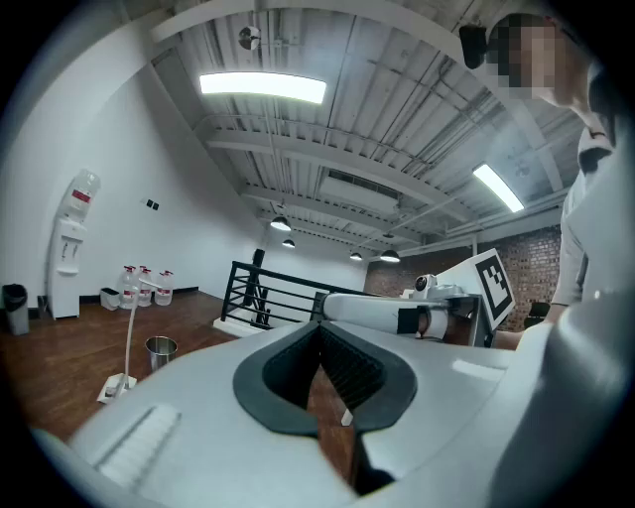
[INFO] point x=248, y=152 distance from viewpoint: 8 feet
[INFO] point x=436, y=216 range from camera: 10 feet
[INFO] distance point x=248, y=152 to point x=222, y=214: 5 feet
